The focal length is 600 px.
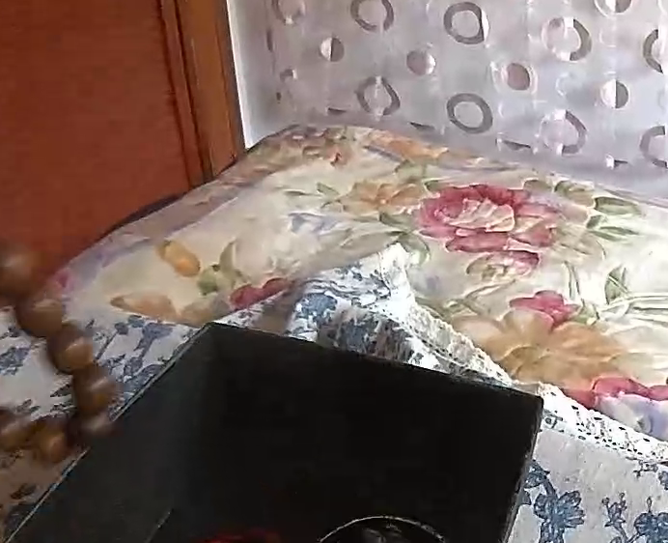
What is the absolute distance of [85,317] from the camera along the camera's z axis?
1.143 ft

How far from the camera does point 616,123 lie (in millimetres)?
1745

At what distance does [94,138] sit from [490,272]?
766 mm

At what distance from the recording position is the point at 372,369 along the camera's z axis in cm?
19.5

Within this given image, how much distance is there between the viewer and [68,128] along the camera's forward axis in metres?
1.01

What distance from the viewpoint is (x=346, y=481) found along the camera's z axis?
0.21m

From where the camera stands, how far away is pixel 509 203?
112.3cm

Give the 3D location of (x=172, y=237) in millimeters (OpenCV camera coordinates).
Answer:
(-258, -62, 941)

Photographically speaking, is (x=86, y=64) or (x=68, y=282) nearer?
(x=68, y=282)

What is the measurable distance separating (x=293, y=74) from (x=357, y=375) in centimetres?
214.6

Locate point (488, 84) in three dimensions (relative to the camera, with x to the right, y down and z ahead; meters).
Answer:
(0.503, -0.647, 1.891)

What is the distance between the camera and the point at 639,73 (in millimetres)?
1636

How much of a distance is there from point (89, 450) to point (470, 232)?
3.021 ft

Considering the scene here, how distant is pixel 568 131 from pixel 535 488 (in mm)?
1857

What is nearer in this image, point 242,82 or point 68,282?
point 68,282

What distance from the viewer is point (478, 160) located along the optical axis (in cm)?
129.5

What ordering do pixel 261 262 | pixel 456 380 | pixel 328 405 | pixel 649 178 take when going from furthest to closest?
1. pixel 649 178
2. pixel 261 262
3. pixel 328 405
4. pixel 456 380

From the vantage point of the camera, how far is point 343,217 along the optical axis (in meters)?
1.10

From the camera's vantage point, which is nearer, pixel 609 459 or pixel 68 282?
pixel 609 459

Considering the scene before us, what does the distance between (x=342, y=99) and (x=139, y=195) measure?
114.0 cm

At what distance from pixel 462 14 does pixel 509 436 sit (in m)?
1.91

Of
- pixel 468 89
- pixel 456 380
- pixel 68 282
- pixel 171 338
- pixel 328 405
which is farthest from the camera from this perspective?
pixel 468 89

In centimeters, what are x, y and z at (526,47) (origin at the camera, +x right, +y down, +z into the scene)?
(60.2, -75.3, 177.1)
